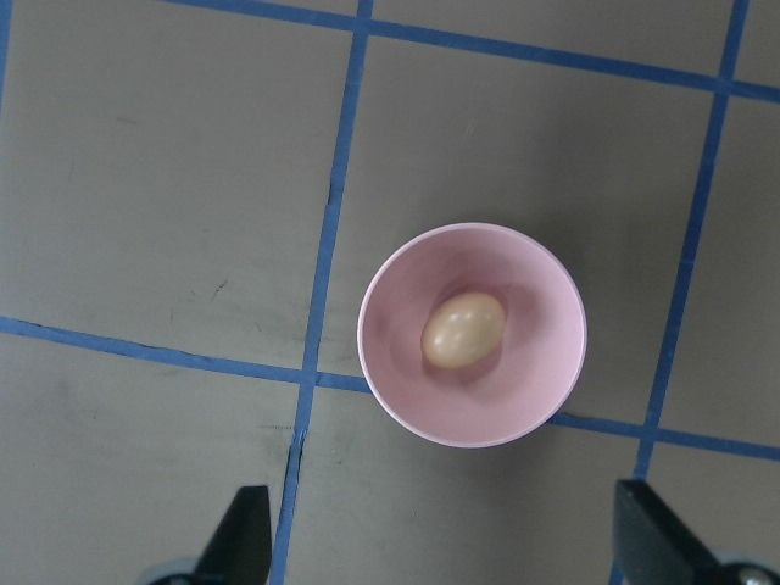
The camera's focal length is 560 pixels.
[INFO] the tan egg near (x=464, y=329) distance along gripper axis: 20.0 centimeters
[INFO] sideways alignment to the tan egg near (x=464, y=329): 3.3 centimeters to the right
